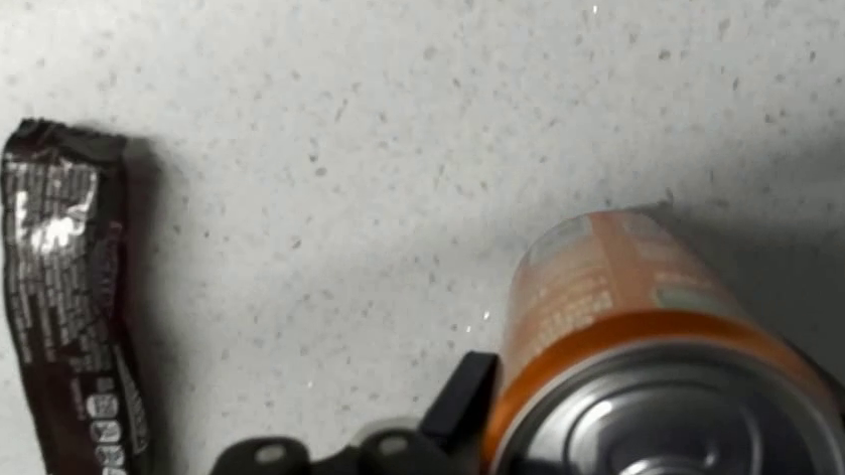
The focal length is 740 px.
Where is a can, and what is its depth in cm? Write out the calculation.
Location: (665, 435)
Edges: (500, 380), (820, 377)
Apparent size = sqrt((820 - 500)**2 + (380 - 377)**2) = 320 px
Physical size ~ 5.0 cm
Distance from the camera = focal length * physical size / apparent size = 740 * 5.0 / 320 = 11.6 cm
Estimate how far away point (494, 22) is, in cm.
19.8
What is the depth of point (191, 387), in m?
0.236
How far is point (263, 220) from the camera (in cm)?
21.8
